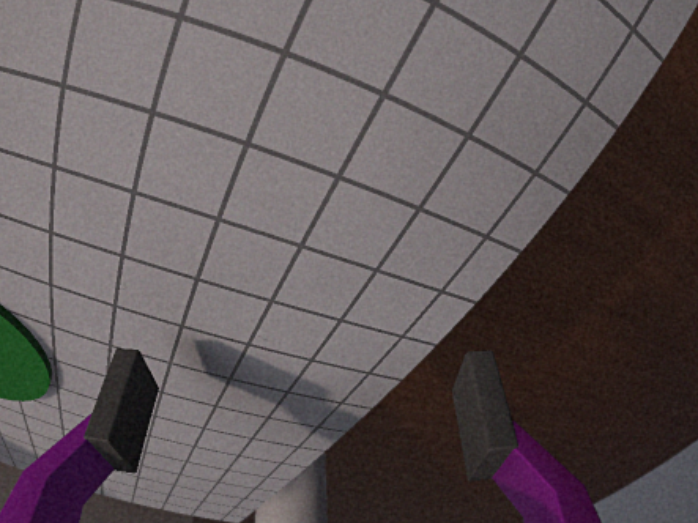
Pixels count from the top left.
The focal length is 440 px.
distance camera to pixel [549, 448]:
2268mm
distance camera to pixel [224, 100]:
95mm
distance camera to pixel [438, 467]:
2228mm
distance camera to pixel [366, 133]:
104mm
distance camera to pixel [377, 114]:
101mm
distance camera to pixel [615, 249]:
1236mm
